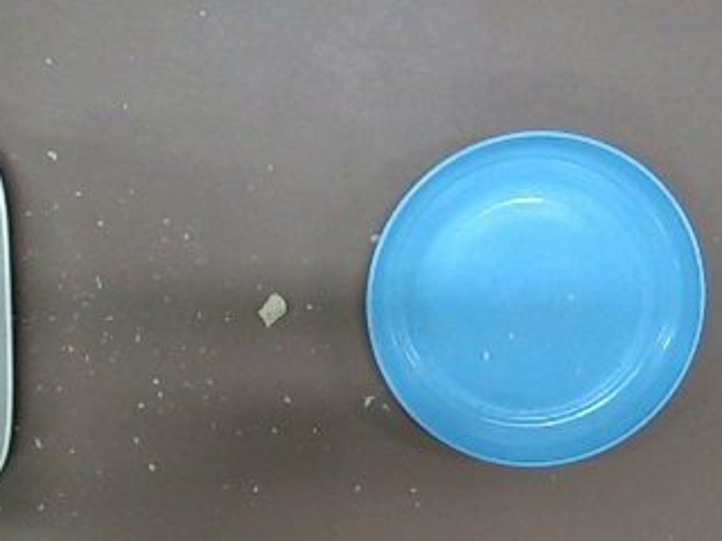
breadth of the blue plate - 19.9 centimetres
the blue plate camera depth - 52.4 centimetres
